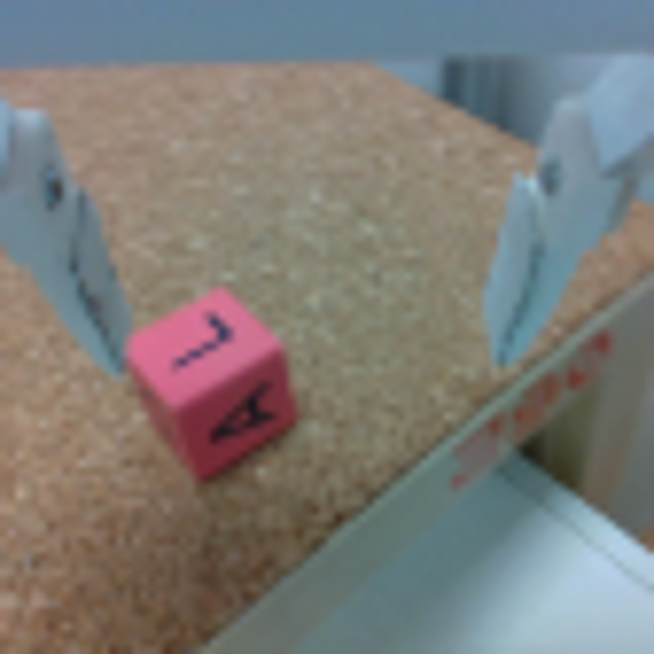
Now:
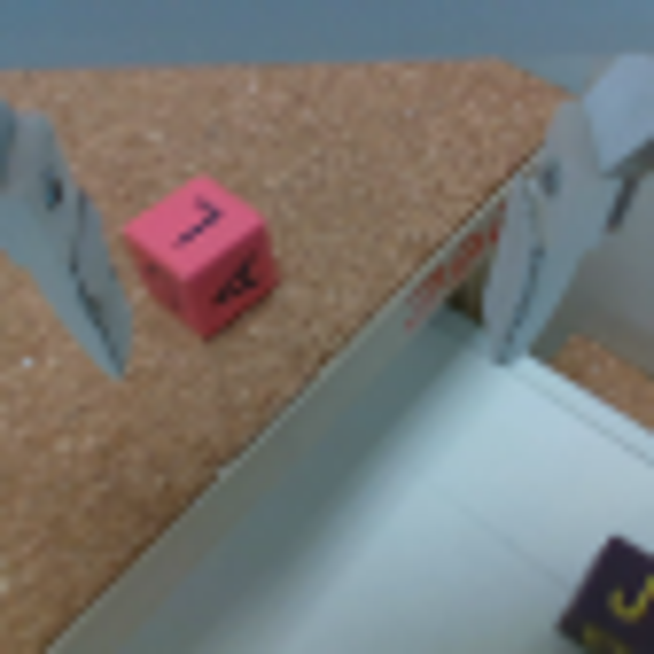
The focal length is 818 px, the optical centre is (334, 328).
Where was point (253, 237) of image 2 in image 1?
[267, 363]
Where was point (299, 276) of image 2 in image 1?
[325, 413]
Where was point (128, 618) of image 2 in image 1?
out of view
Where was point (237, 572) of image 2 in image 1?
out of view
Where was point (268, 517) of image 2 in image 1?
out of view
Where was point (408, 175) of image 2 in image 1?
[472, 302]
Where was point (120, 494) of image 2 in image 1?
out of view
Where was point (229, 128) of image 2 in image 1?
[276, 239]
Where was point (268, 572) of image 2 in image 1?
out of view
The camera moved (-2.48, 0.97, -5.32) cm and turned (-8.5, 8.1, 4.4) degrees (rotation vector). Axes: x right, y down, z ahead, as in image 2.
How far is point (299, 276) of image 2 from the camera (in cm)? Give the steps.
Match in image 1: (325, 413)
Lens distortion: small
Corrected for the turn = (325, 413) rotated by (8.5, -8.1, -4.4) degrees = (211, 296)
Shift in x = 211 - 299 = -88 px
Pixels from centre = 211 - 334 = -123 px
Depth = (focal length × move right - pixels from centre × move ahead) / shift = (818 × (-2.48) - (-123) × (-5.32)) / (-88) = (-2028.64 - 654.36) / (-88) = -2683 / (-88) = 30.5 cm
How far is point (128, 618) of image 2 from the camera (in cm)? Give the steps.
Match in image 1: out of view, so can't triangulate
Depth by eye ≈ 26.8 cm
